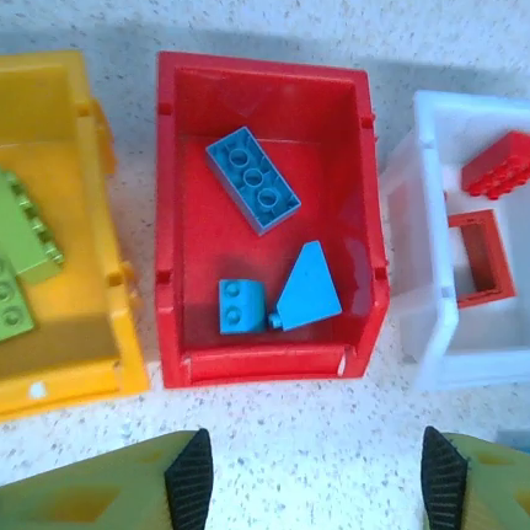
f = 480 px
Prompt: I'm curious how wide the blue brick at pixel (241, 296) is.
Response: 2.8 centimetres

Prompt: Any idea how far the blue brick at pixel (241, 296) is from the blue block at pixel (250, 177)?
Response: 8.3 centimetres

